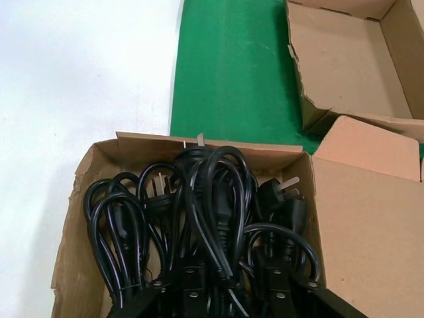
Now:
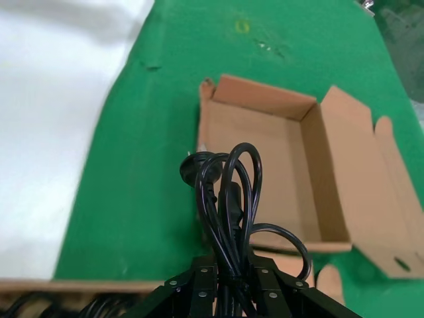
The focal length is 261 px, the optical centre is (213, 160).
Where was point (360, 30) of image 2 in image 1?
out of view
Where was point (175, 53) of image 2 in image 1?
out of view
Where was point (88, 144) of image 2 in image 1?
[176, 42]
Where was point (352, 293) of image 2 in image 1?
out of view
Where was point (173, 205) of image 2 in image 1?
[266, 97]
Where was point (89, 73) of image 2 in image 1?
out of view
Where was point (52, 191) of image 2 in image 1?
[152, 82]
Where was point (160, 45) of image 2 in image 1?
out of view
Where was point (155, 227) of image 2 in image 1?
[253, 116]
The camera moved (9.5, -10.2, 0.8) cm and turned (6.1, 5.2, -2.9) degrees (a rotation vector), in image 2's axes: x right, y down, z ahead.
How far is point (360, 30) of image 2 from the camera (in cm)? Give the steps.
Match in image 1: out of view, so can't triangulate
Estimated depth ~ 72.7 cm
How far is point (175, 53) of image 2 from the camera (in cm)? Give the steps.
Match in image 1: out of view, so can't triangulate
Estimated depth ~ 47.2 cm
